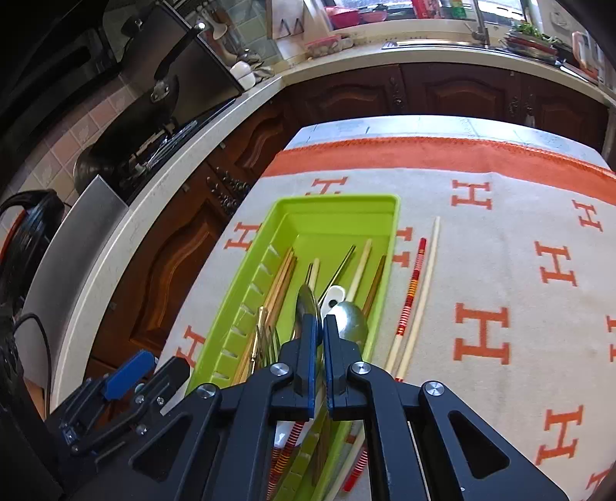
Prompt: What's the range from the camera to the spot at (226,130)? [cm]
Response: around 41.3cm

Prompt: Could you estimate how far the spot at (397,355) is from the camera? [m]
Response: around 0.155m

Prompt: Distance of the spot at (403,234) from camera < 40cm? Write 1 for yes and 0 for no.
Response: 1

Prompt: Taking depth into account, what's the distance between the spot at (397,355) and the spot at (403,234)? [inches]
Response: around 4.4in

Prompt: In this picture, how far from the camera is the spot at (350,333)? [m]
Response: around 0.150m

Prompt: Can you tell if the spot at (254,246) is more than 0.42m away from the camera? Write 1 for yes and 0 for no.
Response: 0

